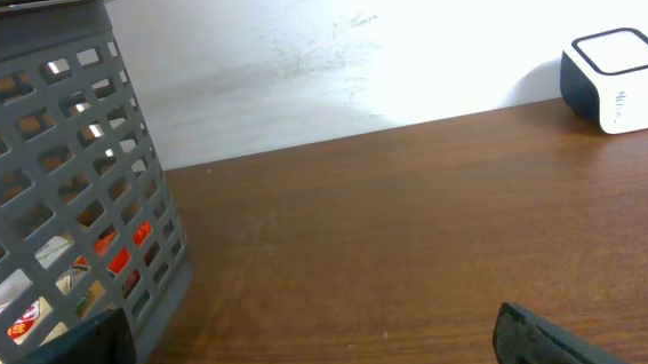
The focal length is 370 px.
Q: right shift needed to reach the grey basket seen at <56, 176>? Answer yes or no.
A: no
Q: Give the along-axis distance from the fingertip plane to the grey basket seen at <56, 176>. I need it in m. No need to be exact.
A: around 0.14 m
